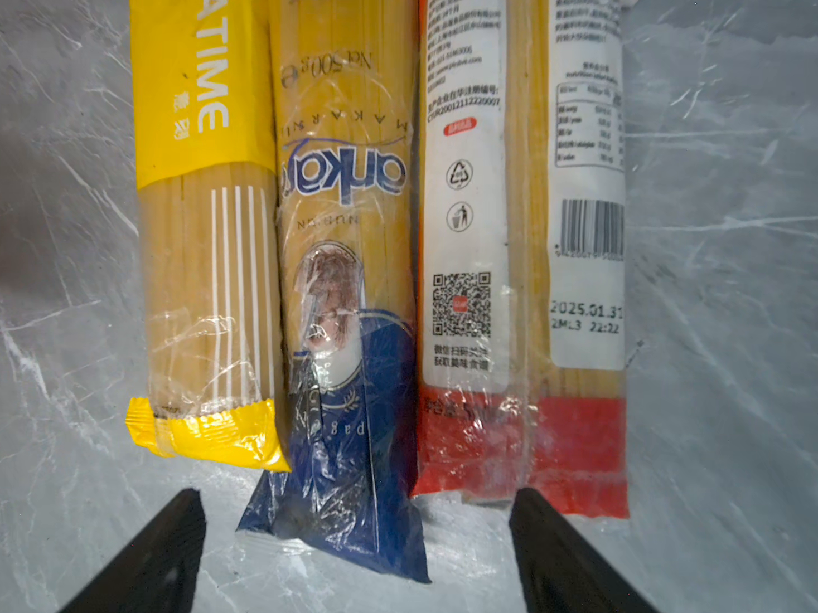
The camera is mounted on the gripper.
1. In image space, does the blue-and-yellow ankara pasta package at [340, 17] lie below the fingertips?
no
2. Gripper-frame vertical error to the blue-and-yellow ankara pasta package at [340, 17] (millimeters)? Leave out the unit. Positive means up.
117
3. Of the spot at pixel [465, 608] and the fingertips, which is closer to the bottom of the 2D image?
the spot at pixel [465, 608]
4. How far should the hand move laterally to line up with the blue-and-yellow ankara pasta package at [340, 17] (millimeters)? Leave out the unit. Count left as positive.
12
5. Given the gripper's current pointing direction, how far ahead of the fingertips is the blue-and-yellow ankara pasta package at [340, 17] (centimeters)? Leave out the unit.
13.7
